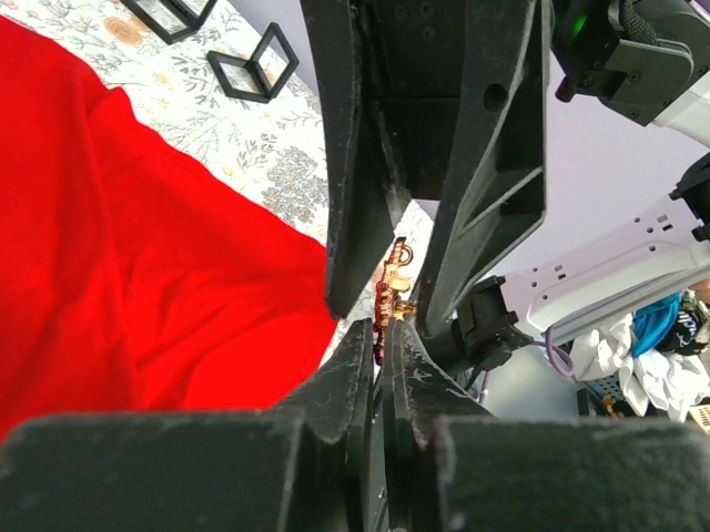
How far away does the spot at (x=103, y=264) sit from the point where this was shot (millimetres)? A rough figure will do. Answer: 387 millimetres
I'm wondering how far the spot at (x=134, y=401) is from the spot at (x=19, y=151). Give it in millimetres. A rough figure will do. Answer: 223 millimetres
How much farther than the spot at (x=689, y=119) is the spot at (x=19, y=151) from the camera (millimetres)? A rough figure will do. Answer: 116 millimetres
What is the depth value of the spot at (x=606, y=126) (millimetres)? A rough figure will do. Answer: 679 millimetres
How far is the spot at (x=134, y=401) beyond the spot at (x=485, y=24) as seen from the camera (millimetres)? A rough figure will do. Answer: 206 millimetres
please estimate depth for the spot at (x=415, y=131)
Give it in millimetres. A rough figure will do. Answer: 193 millimetres
dist the spot at (x=415, y=131) to the spot at (x=689, y=119) (millimetres)? A rough figure will do. Answer: 208 millimetres
